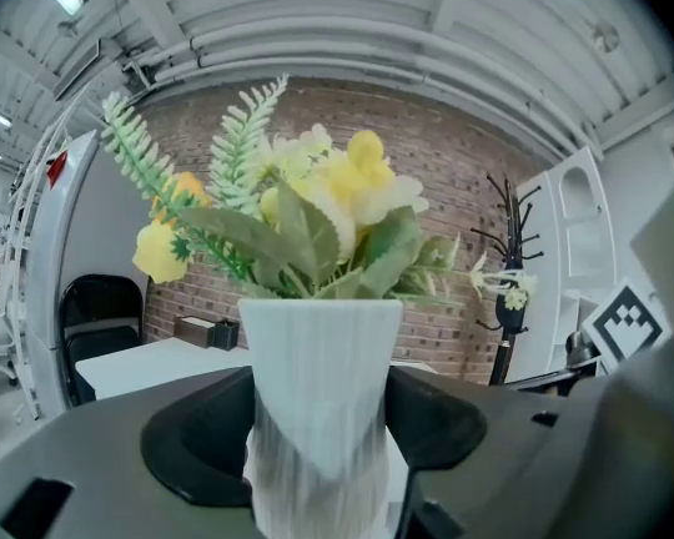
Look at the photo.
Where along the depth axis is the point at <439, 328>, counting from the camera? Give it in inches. 34.4 inches
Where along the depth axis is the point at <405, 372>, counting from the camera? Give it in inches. 2.9 inches
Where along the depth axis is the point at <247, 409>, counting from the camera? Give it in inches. 2.5 inches
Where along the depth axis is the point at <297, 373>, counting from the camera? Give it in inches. 2.3 inches
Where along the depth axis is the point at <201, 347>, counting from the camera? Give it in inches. 25.9 inches
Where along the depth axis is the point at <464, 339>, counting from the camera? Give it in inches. 34.6 inches
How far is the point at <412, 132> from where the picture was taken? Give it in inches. 39.1 inches
